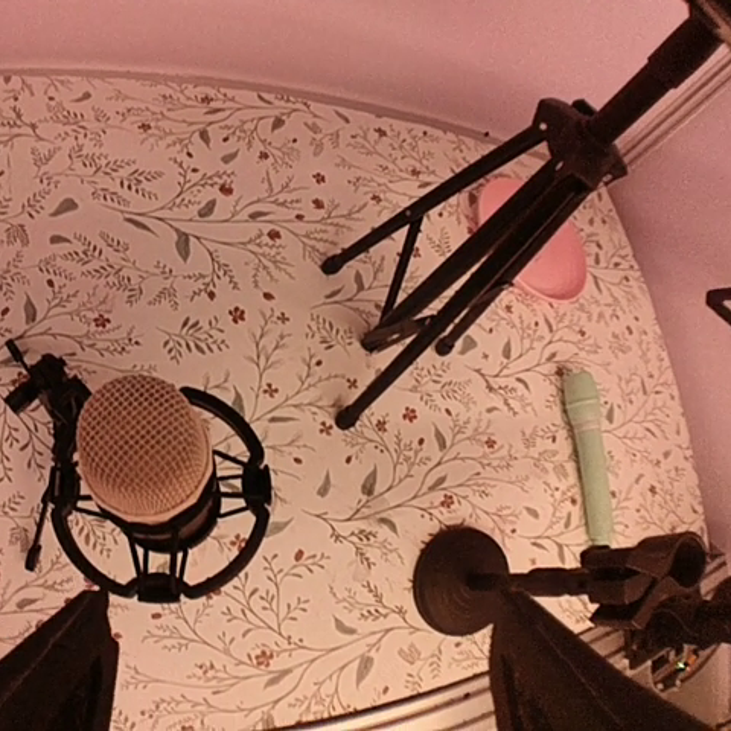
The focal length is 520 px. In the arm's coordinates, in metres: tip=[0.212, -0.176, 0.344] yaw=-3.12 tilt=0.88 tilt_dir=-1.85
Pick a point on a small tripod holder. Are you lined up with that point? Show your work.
Small tripod holder: at (580, 136)
Spot straight below the gripper: (204, 587)
Gap right in the picture ~ 0.170 m
Gap up in the picture ~ 0.217 m
Picture right, in the arm's axes = (cos(yaw), sin(yaw)) = (cos(-3.12), sin(-3.12)) = (-1.000, -0.022)
Picture up, in the arm's axes = (-sin(yaw), cos(yaw)) = (0.022, -1.000)
Move = gap right * picture right + gap up * picture up = 0.170 * (-1.000, -0.022) + 0.217 * (0.022, -1.000) = (-0.165, -0.221) m
Target = tip + move = (0.212, -0.176) + (-0.165, -0.221) = (0.047, -0.397) m
Distance to move = sqrt((-0.165)**2 + (-0.221)**2) = 0.276 m
Lined up (within 0.02 m)? 0.276 >= 0.02, so no
